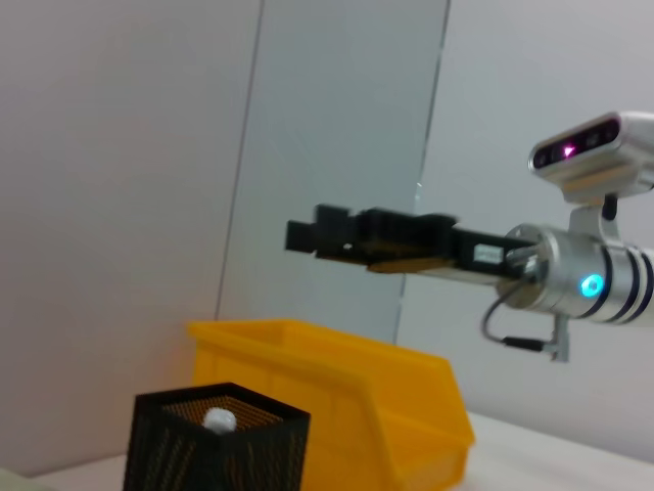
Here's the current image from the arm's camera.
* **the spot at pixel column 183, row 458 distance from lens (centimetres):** 31.8
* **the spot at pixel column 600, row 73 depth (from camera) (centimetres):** 83.0
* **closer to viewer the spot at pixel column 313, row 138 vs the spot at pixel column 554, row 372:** spot at pixel column 313, row 138
